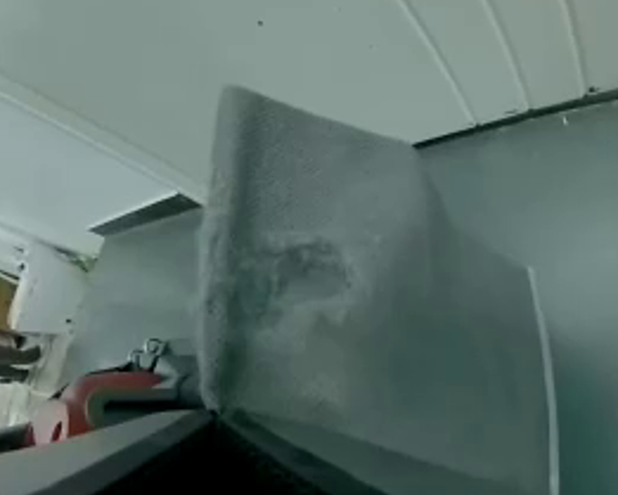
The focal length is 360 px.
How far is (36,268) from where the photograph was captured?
1972 mm

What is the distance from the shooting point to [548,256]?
435 millimetres

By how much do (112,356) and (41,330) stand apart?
4.791 ft

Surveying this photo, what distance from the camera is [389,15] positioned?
0.367 m

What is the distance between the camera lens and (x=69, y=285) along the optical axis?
7.047 feet

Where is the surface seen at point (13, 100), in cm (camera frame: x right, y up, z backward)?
(-58.6, 30.5, -53.4)

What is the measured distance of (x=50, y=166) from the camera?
860 mm

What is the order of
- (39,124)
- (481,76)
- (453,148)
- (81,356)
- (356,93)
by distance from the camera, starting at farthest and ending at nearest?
(81,356) > (39,124) > (453,148) > (356,93) > (481,76)

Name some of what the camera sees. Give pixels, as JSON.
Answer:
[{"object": "dust bag", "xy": [351, 283]}]

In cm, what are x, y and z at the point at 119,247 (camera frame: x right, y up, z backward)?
(-78.7, -0.4, -135.9)

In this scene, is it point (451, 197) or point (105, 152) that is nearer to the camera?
point (451, 197)

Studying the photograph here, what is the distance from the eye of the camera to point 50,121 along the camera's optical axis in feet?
2.061

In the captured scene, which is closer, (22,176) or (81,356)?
(22,176)

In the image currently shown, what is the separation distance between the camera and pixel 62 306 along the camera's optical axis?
2.101m

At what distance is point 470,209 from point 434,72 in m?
0.196

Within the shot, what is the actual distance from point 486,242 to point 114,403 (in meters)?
0.488

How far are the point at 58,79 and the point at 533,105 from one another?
2.463 feet

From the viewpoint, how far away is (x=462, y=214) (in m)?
0.521
